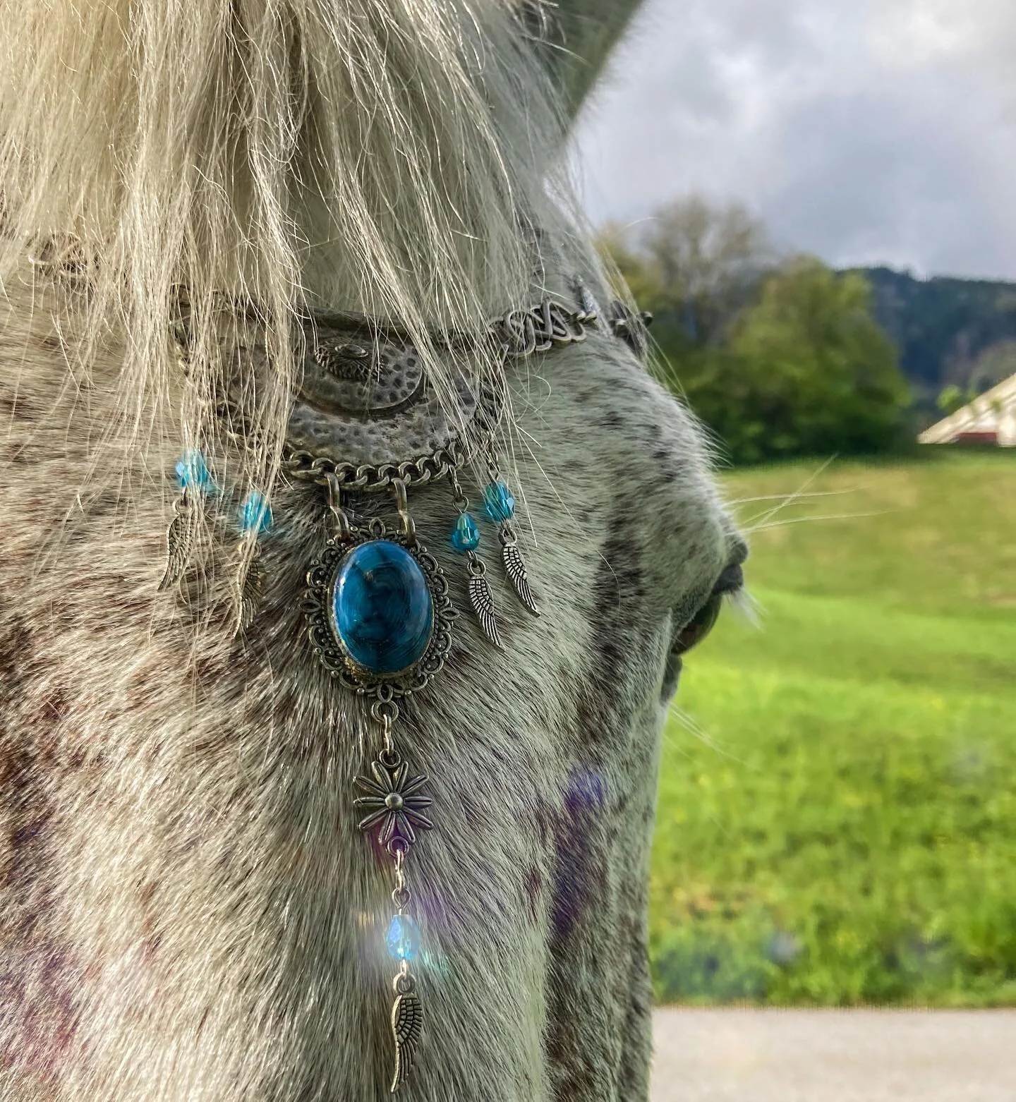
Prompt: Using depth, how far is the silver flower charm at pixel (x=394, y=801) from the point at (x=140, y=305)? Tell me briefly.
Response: Approximately 0.113 m.

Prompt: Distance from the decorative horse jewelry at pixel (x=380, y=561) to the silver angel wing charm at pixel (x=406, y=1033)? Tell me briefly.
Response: 0.091 m

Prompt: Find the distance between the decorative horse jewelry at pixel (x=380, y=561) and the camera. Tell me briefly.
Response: I'd estimate 0.271 m.

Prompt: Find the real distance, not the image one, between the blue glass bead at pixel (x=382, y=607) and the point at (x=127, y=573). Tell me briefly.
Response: It's about 0.051 m.

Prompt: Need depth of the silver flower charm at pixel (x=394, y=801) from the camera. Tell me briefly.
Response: 0.256 m from the camera.

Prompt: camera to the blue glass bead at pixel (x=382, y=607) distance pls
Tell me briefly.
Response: Roughly 0.263 m from the viewpoint.

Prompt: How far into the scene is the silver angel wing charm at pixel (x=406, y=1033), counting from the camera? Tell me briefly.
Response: Somewhere near 0.247 m.

